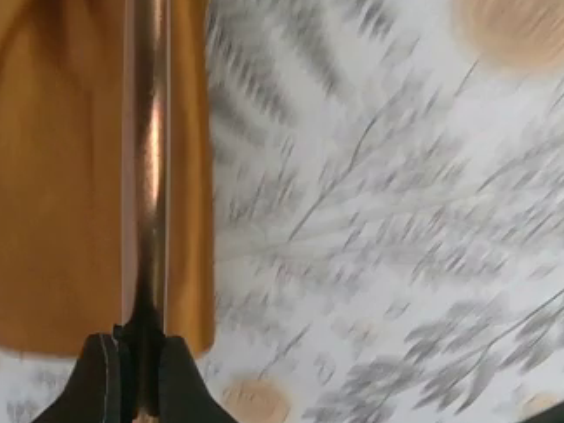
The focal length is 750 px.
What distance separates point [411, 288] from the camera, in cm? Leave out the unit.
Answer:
26.1
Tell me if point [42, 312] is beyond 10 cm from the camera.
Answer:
Yes.
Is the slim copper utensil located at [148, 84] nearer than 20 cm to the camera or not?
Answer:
Yes.
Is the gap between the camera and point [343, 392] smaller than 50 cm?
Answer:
Yes.
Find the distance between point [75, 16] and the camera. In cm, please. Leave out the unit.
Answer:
22.1
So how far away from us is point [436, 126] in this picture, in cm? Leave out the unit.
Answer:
23.5
